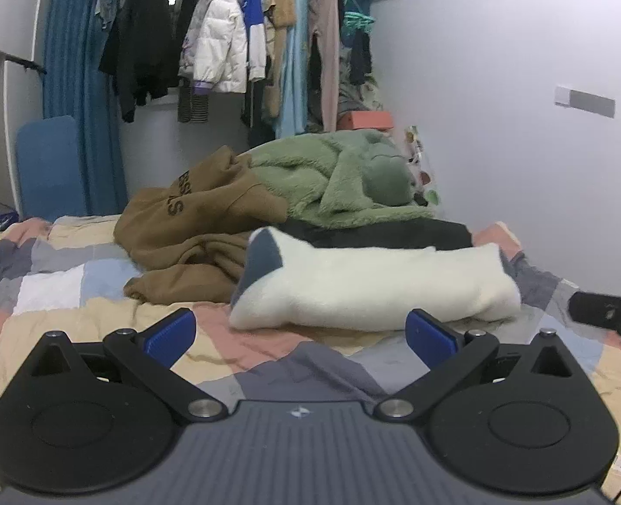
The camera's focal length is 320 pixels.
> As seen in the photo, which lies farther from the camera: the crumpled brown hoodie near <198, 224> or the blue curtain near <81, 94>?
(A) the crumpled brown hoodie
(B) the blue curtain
B
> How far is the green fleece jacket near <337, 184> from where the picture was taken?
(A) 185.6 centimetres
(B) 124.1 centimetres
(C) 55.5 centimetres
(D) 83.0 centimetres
D
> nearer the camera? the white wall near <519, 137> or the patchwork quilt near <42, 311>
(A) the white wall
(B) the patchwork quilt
B
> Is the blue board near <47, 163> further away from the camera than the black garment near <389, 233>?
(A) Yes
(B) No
A
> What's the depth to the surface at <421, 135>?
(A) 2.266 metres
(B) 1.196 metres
A
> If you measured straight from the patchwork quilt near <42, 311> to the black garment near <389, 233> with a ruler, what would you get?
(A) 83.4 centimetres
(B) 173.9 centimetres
A
